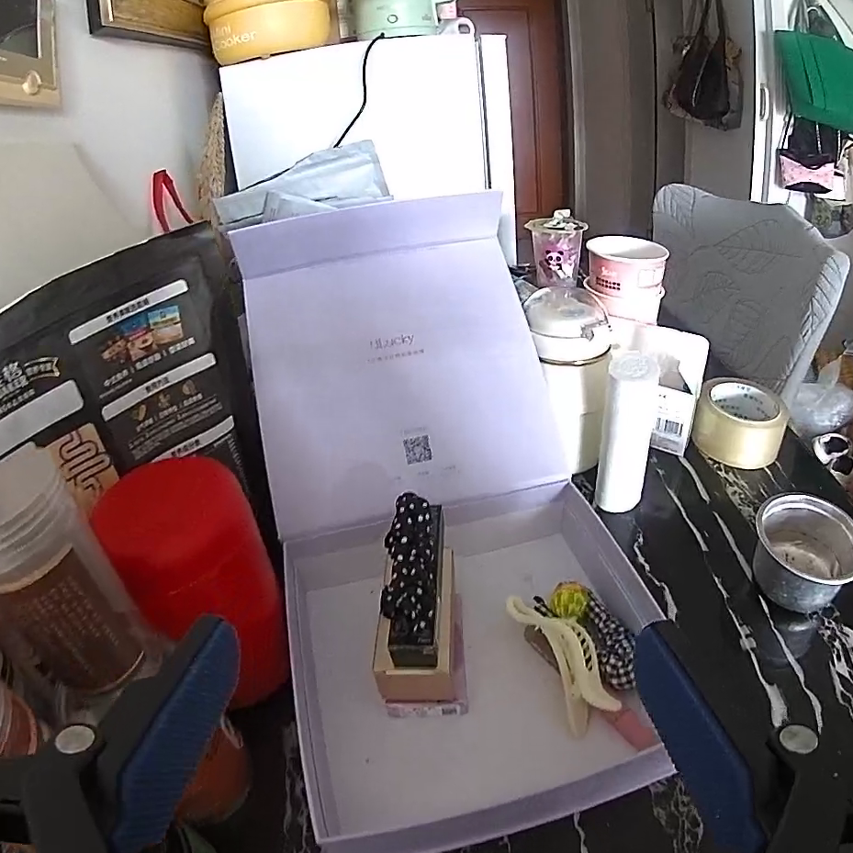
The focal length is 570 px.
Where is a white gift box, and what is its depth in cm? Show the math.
Pixel: (389, 336)
Endpoints: (284, 548), (589, 506)
Span in the image = √((589 − 284)² + (548 − 506)²) = 308 px
Actual span ≈ 22.9 cm
Depth = focal length × actual span ÷ span in the image = 570 × 22.9 ÷ 308 = 42.4 cm
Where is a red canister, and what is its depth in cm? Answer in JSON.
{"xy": [175, 527], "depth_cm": 27.8}
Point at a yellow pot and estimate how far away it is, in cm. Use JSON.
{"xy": [267, 5], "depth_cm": 66.8}
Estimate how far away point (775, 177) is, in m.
1.50
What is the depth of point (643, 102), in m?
2.46
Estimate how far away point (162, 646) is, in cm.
25.6
